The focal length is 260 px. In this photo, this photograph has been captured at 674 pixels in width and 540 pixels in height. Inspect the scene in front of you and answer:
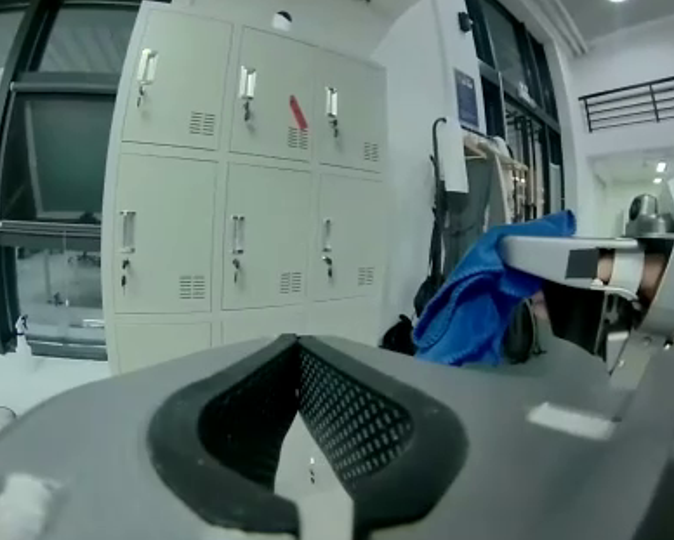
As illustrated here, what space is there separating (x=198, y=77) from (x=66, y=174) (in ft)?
3.389

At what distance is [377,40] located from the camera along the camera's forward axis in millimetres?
1248

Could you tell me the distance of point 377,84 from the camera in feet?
2.715

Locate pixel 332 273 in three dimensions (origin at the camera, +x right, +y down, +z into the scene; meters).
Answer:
(-0.014, 0.012, 0.864)

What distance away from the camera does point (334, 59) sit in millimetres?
712

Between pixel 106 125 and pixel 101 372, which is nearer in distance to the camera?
pixel 106 125

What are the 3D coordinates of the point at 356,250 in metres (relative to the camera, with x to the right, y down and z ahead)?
(0.069, -0.064, 0.900)

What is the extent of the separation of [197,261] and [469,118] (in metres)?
2.167

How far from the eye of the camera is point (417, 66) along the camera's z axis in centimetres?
143.5

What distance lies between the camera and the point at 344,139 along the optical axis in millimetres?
795

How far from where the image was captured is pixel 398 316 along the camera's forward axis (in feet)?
5.392

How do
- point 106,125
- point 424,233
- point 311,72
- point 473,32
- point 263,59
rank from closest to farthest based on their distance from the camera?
point 263,59 < point 311,72 < point 106,125 < point 424,233 < point 473,32

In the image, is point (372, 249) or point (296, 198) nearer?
point (296, 198)

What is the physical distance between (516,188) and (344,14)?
1712mm

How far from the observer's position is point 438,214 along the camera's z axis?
136.3 centimetres

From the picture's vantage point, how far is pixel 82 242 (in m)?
0.958

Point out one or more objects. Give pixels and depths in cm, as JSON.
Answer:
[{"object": "blue cloth", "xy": [480, 292], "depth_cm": 20.2}]

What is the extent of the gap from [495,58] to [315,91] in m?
3.387
